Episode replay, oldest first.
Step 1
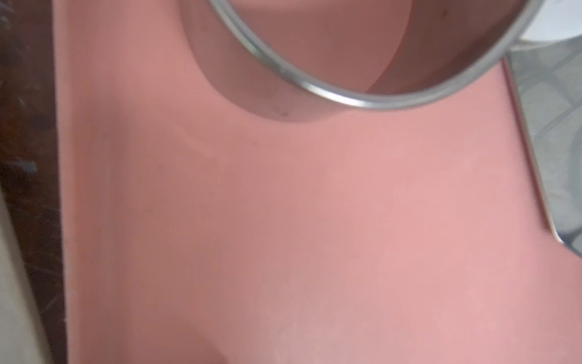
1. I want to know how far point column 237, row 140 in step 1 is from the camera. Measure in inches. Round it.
3
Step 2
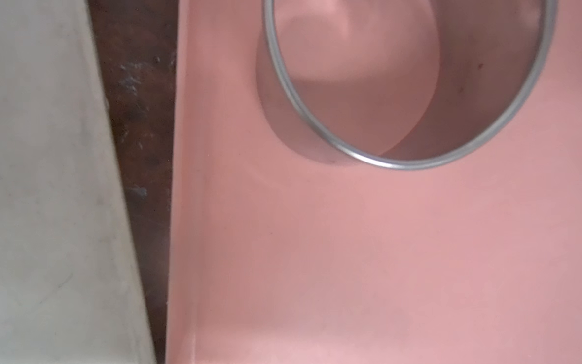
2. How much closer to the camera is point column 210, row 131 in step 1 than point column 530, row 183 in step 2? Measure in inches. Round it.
2
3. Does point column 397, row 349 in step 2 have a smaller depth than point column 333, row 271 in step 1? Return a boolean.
False
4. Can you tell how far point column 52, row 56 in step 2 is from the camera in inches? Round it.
4
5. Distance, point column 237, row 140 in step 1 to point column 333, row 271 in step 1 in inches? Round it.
2
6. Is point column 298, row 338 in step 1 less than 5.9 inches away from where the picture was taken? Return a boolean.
True
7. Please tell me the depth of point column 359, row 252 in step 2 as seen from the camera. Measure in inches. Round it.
5
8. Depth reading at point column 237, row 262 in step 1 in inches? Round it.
4
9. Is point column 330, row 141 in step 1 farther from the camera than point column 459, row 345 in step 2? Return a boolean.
False
